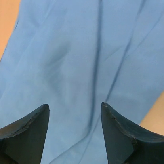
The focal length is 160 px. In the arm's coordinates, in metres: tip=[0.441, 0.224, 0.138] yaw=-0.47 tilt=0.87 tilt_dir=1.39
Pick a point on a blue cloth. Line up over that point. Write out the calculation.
Blue cloth: pixel (83, 61)
Going straight down, the gripper lands at: (97, 96)
Error right in the picture ≈ -0.021 m
Error up in the picture ≈ 0.052 m
Picture right, in the arm's axes = (cos(yaw), sin(yaw)) = (cos(-0.47), sin(-0.47)) = (0.892, -0.453)
Picture up, in the arm's axes = (-sin(yaw), cos(yaw)) = (0.453, 0.892)
Move = error right · picture right + error up · picture up = -0.021 · (0.892, -0.453) + 0.052 · (0.453, 0.892) = (0.005, 0.056) m
Target = tip + move = (0.441, 0.224) + (0.005, 0.056) = (0.446, 0.280) m
Length of the move = √(0.005² + 0.056²) = 0.056 m
Already lined up (within 0.02 m)? 0.056 ≥ 0.02, so no
